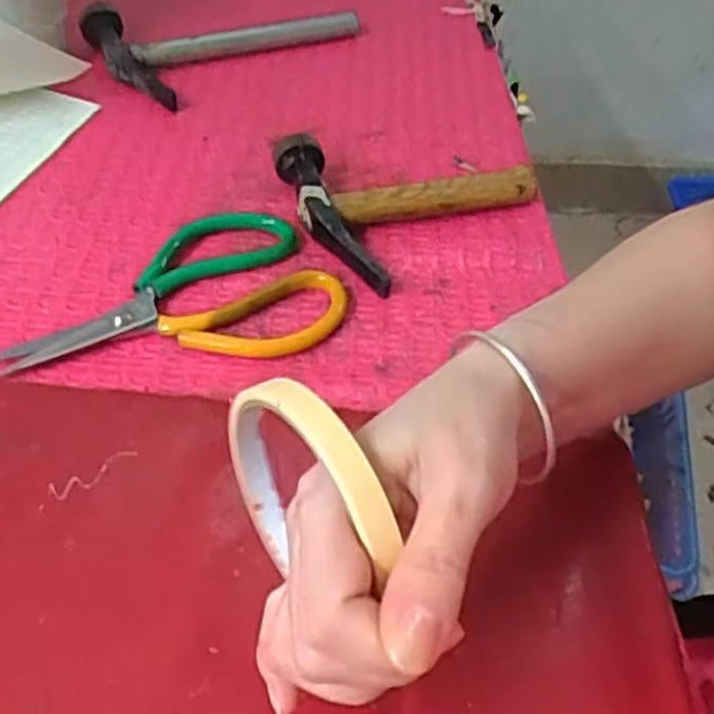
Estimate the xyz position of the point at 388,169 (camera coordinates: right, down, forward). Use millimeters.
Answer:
(22, -132, 568)

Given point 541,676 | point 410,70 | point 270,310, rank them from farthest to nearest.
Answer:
point 410,70 → point 270,310 → point 541,676

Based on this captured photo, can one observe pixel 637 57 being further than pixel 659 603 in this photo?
Yes

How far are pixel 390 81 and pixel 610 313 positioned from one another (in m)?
0.379

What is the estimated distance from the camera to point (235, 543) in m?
0.333

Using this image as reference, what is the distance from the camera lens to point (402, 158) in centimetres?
57.8

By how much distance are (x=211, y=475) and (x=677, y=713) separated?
20.1cm

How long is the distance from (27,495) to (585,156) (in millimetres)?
1563

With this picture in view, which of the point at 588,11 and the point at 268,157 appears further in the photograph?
the point at 588,11

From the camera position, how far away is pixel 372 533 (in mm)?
214

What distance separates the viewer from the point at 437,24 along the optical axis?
0.717 m

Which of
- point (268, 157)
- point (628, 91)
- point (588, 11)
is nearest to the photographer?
point (268, 157)

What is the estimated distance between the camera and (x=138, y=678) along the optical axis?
11.60 inches

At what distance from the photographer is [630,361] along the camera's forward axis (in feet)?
1.047

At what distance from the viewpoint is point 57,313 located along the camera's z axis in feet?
1.475

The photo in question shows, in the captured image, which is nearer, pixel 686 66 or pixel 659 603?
pixel 659 603

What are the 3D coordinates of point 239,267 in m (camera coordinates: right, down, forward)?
(-0.069, -0.053, 0.474)

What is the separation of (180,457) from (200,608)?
7.1cm

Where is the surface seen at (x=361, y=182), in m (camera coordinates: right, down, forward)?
(0.003, -0.120, 0.554)

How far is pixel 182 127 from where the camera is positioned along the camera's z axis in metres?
0.589

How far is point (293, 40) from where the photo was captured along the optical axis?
0.666m

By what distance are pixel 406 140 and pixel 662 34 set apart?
42.95 inches

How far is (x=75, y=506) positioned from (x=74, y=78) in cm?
37.6
